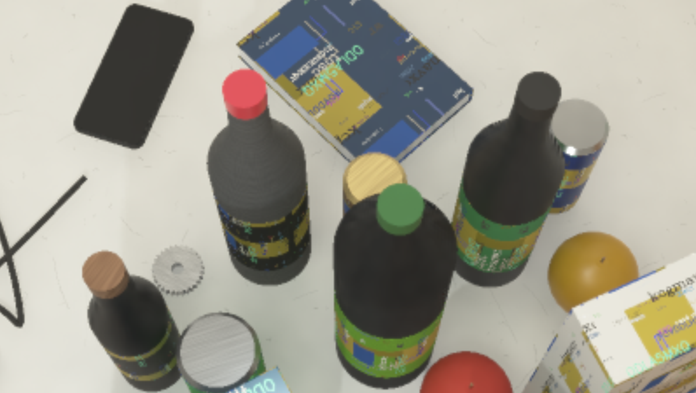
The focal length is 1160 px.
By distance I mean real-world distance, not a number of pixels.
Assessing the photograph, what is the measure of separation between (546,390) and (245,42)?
1.502 ft

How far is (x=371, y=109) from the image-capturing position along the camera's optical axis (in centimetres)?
109.4

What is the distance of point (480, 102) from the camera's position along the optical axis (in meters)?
1.12

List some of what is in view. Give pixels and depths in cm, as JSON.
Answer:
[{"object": "gear", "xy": [172, 262], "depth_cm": 104.7}, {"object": "bottle", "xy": [390, 285], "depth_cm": 78.5}]

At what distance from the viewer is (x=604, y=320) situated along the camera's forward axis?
74.0cm

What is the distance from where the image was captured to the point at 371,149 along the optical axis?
1.08 metres

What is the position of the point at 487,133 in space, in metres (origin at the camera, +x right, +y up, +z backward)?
(0.105, 0.047, -0.877)

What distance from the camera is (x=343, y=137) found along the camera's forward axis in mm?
1082

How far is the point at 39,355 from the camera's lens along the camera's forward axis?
102.2 cm

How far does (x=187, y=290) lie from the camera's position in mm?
1037

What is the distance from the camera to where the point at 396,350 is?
0.90 m

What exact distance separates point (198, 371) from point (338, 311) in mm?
118

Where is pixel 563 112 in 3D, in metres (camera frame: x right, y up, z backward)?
(0.180, 0.070, -0.969)
